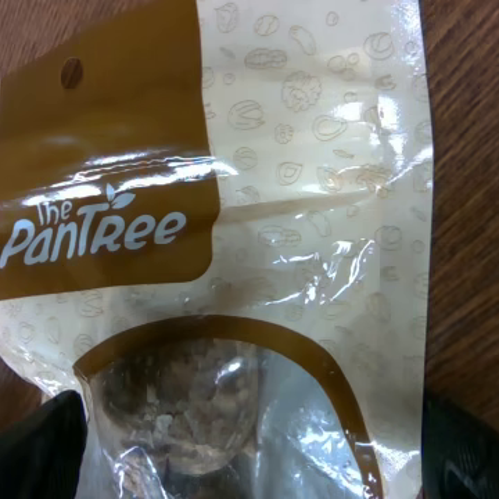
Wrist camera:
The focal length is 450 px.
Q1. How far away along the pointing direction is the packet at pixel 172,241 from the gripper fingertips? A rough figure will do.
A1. Roughly 0.01 metres ahead of the tips.

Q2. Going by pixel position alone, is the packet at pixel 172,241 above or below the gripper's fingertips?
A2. In the photo, the packet at pixel 172,241 is above the gripper's fingertips.

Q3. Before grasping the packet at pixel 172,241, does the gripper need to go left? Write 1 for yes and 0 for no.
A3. 1

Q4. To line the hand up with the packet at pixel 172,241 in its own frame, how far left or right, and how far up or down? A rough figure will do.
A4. It's 0.02 metres left and 0.03 metres up.

